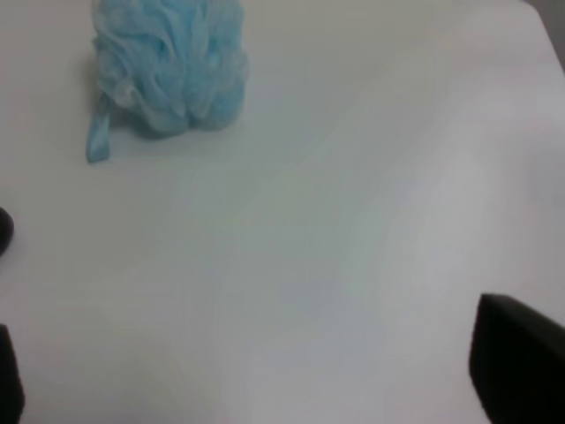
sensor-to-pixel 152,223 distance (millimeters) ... 416
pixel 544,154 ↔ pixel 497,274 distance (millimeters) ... 133
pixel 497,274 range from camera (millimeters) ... 403
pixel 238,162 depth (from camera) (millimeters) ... 451
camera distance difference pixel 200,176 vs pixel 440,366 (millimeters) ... 79
